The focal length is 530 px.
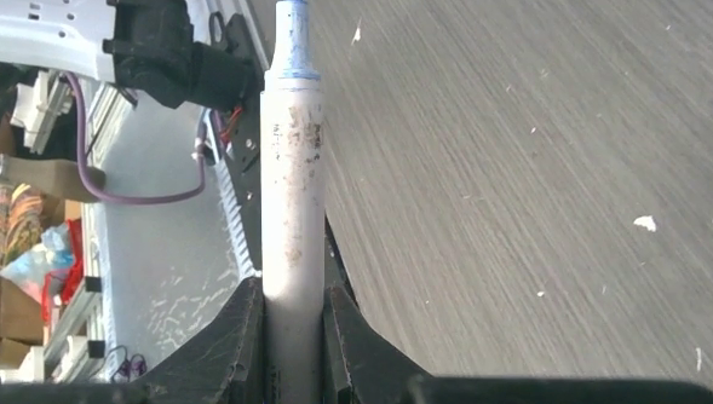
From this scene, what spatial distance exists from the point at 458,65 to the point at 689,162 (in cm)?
15.8

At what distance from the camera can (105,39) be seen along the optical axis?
445mm

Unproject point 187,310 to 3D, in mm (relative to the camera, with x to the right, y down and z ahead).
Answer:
(-196, 125, 584)

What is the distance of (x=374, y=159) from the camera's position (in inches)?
16.15

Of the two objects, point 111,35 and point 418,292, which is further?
point 111,35

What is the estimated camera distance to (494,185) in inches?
12.98

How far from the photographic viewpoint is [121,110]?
887 millimetres

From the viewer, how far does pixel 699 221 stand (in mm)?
249

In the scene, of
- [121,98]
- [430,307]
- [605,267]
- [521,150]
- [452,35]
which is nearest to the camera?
[605,267]

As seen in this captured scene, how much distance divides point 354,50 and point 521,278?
247mm

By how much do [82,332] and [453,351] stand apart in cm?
76.8

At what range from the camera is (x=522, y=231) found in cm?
31.0

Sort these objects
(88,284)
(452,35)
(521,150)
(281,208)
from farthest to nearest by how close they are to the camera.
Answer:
(88,284), (452,35), (521,150), (281,208)

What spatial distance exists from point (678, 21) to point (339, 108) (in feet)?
0.817

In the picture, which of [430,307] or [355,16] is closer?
[430,307]

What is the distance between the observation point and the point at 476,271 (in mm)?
326

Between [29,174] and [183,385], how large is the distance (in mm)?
902

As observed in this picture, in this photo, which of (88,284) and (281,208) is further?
(88,284)

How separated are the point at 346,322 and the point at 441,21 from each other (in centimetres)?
32.4

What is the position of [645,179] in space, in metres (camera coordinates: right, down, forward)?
(0.140, -0.010, 0.269)

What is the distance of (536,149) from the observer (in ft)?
1.031

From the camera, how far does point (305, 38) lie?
0.116 metres

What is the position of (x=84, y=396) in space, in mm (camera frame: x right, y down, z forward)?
(-17, 12, 31)
